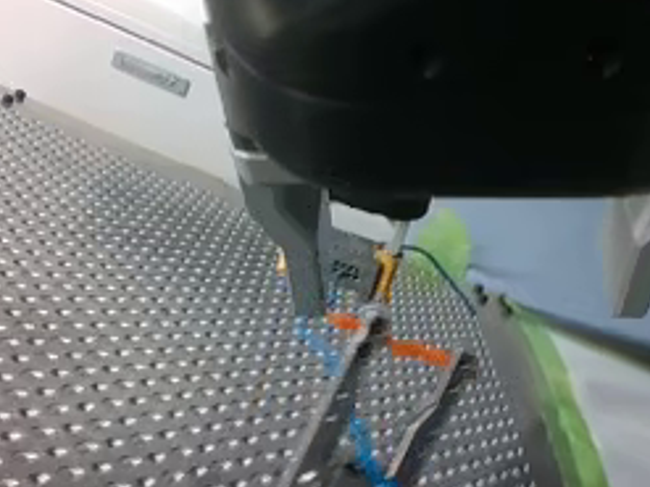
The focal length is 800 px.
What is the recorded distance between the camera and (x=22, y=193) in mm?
605

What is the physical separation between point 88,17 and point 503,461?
100.6 cm

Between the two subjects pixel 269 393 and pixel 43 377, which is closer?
pixel 43 377

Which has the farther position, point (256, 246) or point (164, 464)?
point (256, 246)

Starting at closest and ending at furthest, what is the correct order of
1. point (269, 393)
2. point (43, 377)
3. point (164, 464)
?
point (164, 464) < point (43, 377) < point (269, 393)

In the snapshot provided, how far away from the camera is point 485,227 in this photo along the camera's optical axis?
104.4 cm

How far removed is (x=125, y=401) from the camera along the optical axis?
41.7 centimetres

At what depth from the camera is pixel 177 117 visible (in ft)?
4.212

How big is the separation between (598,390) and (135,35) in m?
0.892

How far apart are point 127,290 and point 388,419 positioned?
18.6 cm

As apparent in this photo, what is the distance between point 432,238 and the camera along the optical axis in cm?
89.0

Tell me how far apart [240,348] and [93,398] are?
123 millimetres

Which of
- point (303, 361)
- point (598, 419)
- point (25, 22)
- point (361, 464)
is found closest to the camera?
point (361, 464)

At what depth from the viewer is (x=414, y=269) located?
83.3cm

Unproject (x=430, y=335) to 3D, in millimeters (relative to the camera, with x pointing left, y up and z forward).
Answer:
(-89, -78, 670)

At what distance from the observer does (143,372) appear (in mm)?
448

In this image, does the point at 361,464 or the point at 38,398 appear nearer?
the point at 361,464

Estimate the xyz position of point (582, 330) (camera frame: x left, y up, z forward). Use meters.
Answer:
(-0.288, -0.097, 0.871)

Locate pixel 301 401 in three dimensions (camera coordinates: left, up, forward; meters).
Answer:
(0.014, -0.095, 0.483)

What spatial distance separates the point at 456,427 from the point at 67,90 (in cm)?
95.7

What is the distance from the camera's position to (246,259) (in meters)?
0.662

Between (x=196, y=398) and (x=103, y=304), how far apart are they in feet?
0.323

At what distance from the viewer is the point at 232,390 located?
46.6 cm
